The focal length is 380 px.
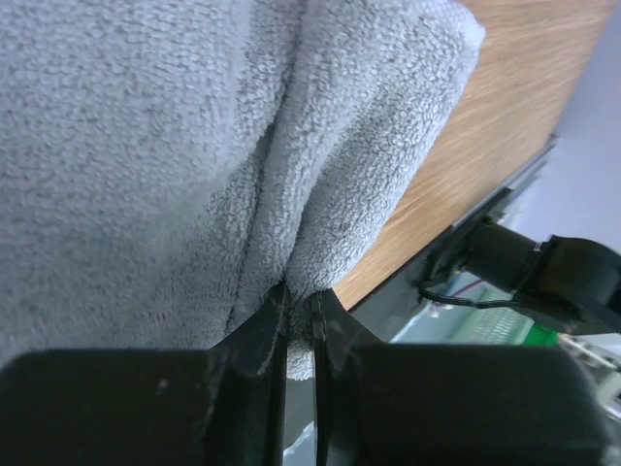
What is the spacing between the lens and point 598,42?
49.9cm

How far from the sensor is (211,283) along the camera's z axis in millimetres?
137

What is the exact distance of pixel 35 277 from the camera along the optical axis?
9.1 cm

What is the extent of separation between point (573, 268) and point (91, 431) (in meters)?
0.40

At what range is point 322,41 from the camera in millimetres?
111

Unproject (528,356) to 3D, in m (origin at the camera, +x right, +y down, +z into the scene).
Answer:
(0.019, 0.011, 0.034)

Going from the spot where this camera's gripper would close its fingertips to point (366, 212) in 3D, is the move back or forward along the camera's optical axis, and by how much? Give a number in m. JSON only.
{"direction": "back", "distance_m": 0.020}

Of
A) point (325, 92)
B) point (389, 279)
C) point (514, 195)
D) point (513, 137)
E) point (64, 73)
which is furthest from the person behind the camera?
point (514, 195)

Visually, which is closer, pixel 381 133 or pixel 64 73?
pixel 64 73

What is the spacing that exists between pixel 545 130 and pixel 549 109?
0.06 meters

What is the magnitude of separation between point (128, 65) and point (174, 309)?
79 millimetres

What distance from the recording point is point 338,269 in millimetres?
132

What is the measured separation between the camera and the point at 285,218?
0.13 meters

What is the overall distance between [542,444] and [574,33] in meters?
0.50

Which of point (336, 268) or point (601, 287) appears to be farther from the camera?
point (601, 287)

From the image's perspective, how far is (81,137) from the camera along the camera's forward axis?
84 millimetres

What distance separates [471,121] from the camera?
0.28 meters

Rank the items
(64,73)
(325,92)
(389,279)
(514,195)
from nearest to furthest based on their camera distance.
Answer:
(64,73), (325,92), (389,279), (514,195)

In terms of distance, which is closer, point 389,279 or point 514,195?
point 389,279

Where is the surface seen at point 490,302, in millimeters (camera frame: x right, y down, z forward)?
(184, 69, 390)

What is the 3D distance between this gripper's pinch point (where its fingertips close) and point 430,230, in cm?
21.6

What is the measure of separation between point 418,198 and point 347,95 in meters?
0.18

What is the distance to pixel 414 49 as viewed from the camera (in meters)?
0.12

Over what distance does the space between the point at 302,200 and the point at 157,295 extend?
5.6 centimetres

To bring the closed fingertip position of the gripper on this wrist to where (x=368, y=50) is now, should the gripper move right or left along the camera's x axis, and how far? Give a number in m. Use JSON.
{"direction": "right", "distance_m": 0.020}

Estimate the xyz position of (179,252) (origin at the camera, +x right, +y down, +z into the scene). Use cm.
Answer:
(-4.2, 0.6, 12.0)

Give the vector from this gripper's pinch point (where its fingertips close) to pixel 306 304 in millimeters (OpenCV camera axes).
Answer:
(2, 5, -21)
